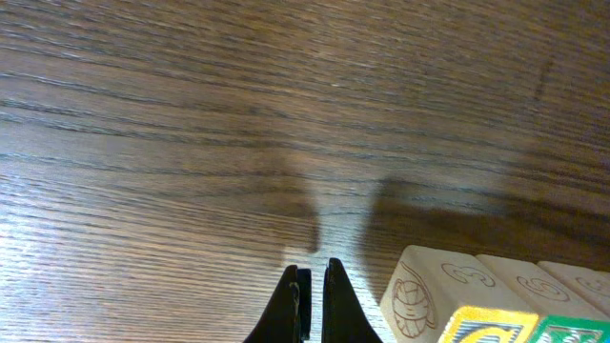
Guess how far point (189,221) is from the lens. Give it in centimeters. No need to be exact.
9 centimeters.
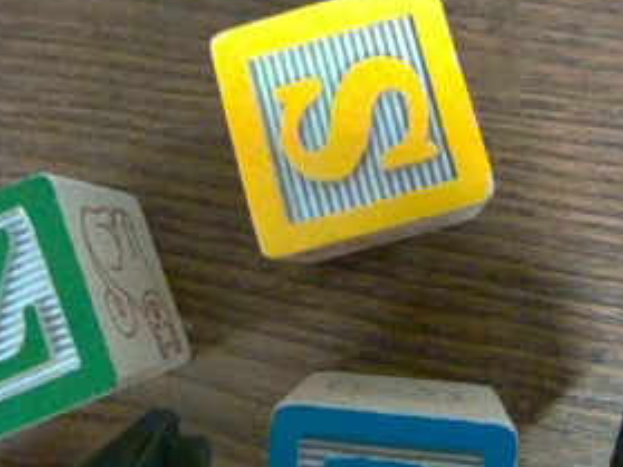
Guess how far point (376,360) is from the lens. Give it in centimeters. No need to be exact.
13 centimeters.
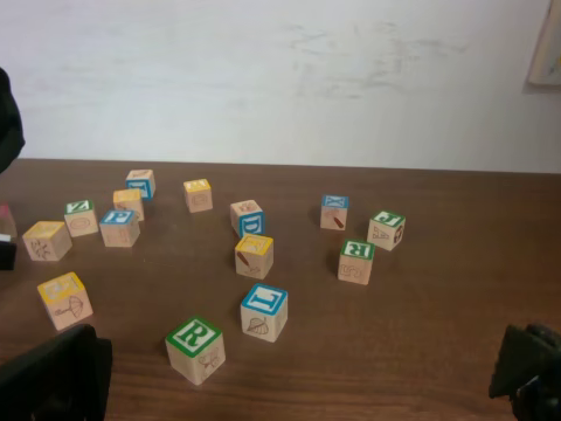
Guess how far point (318,109) is from the lens. Give it in centimeters. No need to be exact.
61 centimeters.
